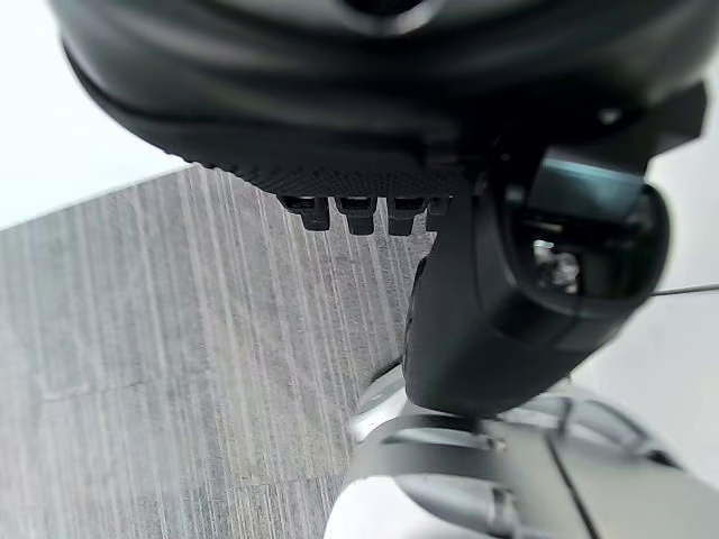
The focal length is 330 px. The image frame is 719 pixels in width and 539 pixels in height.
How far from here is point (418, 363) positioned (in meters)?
0.091

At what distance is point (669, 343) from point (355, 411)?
0.453 metres

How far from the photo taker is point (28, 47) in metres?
0.380

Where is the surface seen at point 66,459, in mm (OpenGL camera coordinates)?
(-654, -371, -703)

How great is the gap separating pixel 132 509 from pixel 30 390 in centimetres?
35.3

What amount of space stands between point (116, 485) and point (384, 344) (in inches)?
24.75

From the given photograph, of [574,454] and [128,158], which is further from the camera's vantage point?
[128,158]

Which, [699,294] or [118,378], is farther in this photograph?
[118,378]

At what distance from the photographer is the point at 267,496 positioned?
614 millimetres

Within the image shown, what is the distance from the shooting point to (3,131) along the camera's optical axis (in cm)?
50.8

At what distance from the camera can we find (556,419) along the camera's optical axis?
4.43 inches

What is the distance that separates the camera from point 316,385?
60.8cm

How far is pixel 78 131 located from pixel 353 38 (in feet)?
2.423

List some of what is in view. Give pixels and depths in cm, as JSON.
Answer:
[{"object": "floor", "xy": [170, 359], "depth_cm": 66.6}]

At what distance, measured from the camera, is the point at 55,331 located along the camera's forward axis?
2.373 feet

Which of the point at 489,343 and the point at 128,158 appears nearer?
the point at 489,343

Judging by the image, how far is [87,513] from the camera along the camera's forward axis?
27.06 inches

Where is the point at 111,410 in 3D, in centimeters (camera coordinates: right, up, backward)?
(-53.8, -25.6, -68.6)
